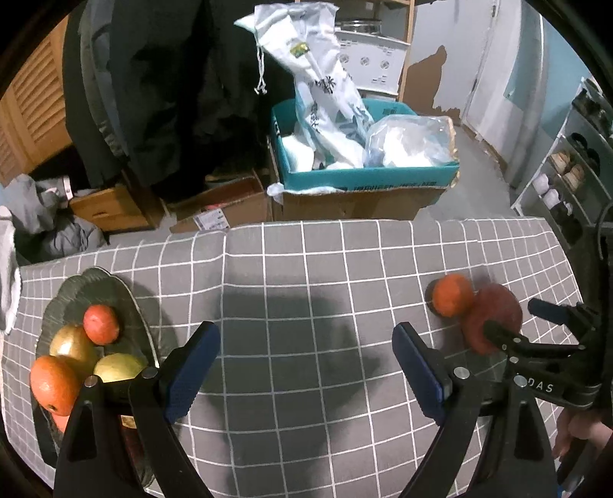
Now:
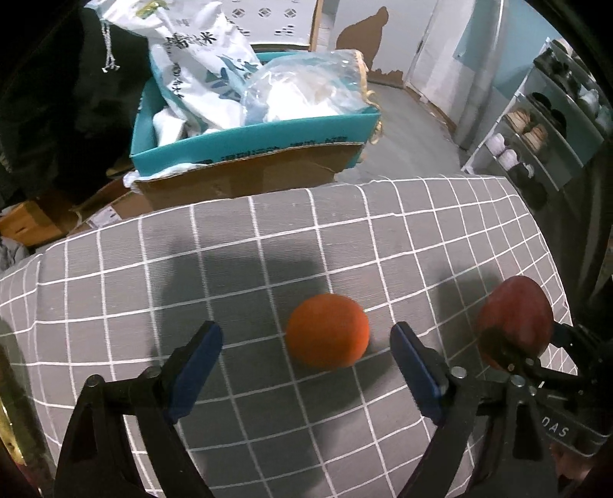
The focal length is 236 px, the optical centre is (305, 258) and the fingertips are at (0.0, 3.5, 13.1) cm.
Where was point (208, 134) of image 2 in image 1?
[346, 168]
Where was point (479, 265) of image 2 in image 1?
[523, 278]
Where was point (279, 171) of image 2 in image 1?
[388, 202]
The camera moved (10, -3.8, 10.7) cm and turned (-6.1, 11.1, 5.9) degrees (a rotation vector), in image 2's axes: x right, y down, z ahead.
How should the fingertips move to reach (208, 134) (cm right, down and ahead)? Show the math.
Match in image 1: (346, 168)
Lens distortion: too large to triangulate
Estimated depth ~ 22.3 cm
Right of the camera ~ -10.9 cm
Down from the camera ~ -14.1 cm
Offset = (right, down, depth) - fingertips = (-10.9, -14.1, 22.3) - (0.0, 3.5, 13.1) = (-10.9, -17.6, 9.2) cm
Would closing now pinch that exact spot? no
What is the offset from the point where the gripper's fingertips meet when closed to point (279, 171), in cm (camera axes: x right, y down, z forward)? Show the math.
Match in image 1: (388, 202)
Lens distortion: too large to triangulate
Estimated depth ~ 32.1 cm
Right of the camera ~ -3.7 cm
Down from the camera ~ -12.5 cm
Offset = (right, down, depth) - fingertips = (-3.7, -12.5, 32.1) - (0.0, 3.5, 13.1) = (-3.7, -16.0, 19.0) cm
Would closing now pinch that exact spot? no
